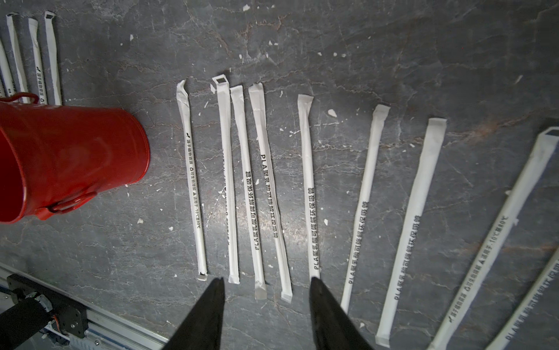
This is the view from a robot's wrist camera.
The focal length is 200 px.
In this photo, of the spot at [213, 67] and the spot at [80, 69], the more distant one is the spot at [80, 69].
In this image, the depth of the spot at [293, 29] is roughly 0.18 m.
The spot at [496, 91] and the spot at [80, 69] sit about 0.43 m from each other.
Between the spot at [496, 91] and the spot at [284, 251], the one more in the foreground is the spot at [496, 91].
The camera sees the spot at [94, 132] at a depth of 0.19 m.
